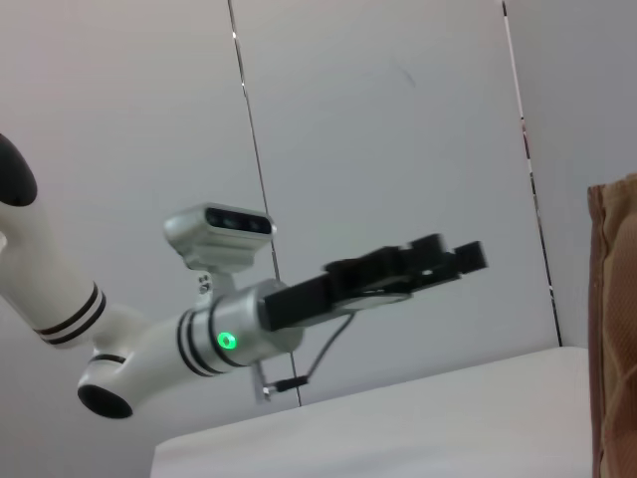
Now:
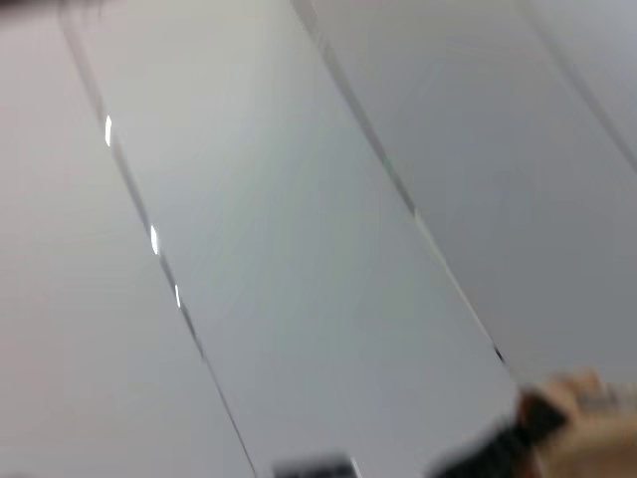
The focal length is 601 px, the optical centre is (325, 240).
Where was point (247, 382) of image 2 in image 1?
[275, 125]
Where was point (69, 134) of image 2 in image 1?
out of view
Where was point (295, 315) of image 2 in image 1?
[338, 72]
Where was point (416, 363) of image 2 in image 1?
[443, 155]
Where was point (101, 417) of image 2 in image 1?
[128, 116]
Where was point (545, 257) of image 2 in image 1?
[619, 75]
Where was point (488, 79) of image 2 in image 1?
out of view
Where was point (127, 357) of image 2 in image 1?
[163, 64]
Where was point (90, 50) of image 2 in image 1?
out of view
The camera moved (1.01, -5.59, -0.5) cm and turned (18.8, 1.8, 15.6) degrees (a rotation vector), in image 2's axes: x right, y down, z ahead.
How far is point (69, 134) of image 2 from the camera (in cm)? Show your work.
In image 1: out of view, so can't triangulate
Estimated depth ≈ 94.9 cm
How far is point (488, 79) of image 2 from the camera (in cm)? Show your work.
In image 1: out of view, so can't triangulate
Estimated depth ≈ 79.5 cm
